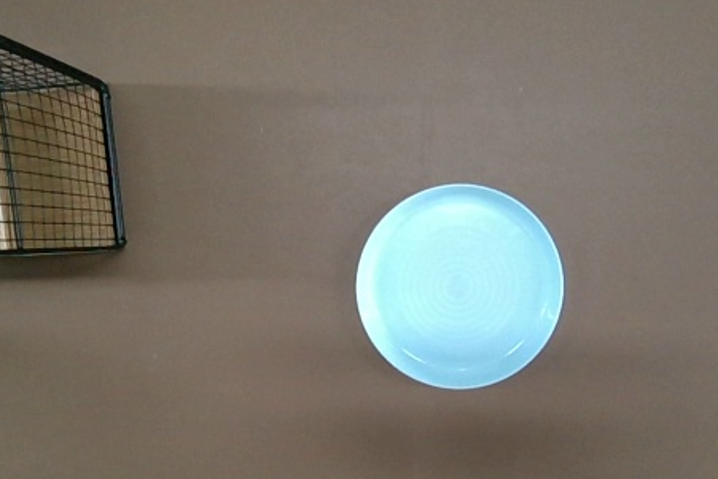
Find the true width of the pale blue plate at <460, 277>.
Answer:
184mm.
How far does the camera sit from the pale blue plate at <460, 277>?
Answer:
569mm.
